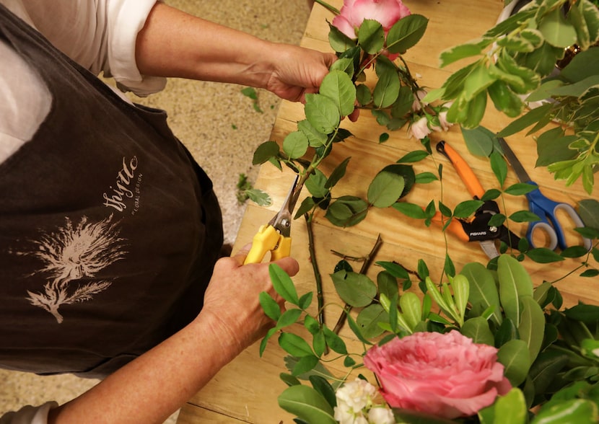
What's the green stem at x=315, y=271's width?
=> 0.8 cm
Is the width of the yellow-handled pruning shears at x=275, y=233 above 10 cm?
[1] No
[2] Yes
=> 1
Which of the two, the pink rose at x=437, y=373 or the yellow-handled pruning shears at x=275, y=233, is further from the camera?
[1] the pink rose
[2] the yellow-handled pruning shears
=> 2
What's the span of the pink rose at x=437, y=373 along its longest direction?
[1] 11.5 cm
[2] 8.2 cm
=> 1
what length is the blue-handled scissors at x=543, y=208
[1] 41.0 cm
[2] 87.1 cm
[3] 19.3 cm
[4] 185.0 cm
=> 3
